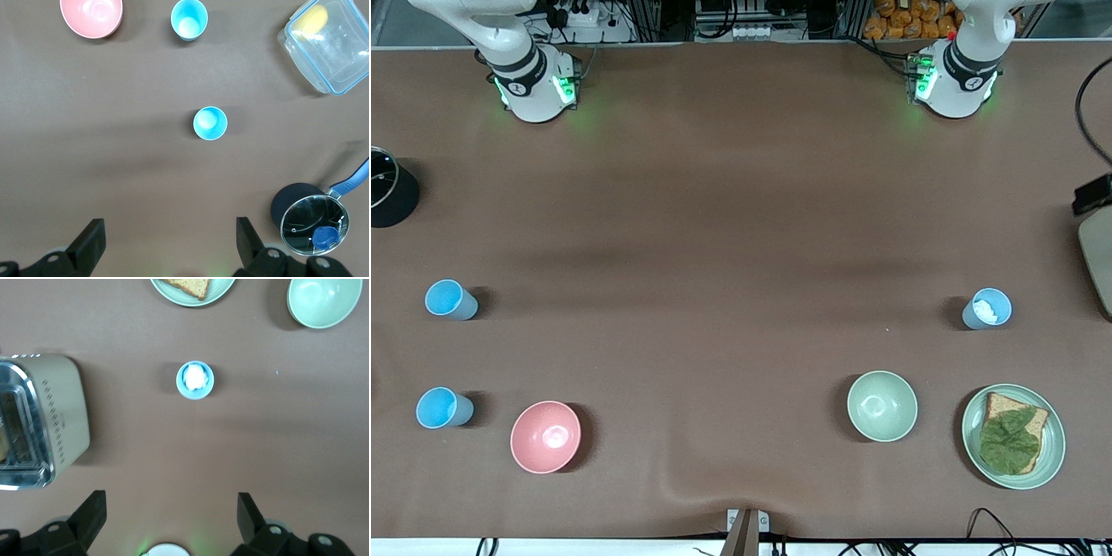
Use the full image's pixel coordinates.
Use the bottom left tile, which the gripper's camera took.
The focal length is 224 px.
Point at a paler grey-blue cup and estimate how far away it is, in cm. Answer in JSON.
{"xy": [194, 380], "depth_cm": 50.1}
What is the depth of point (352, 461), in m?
0.590
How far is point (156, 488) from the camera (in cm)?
63.3
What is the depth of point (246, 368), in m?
0.526
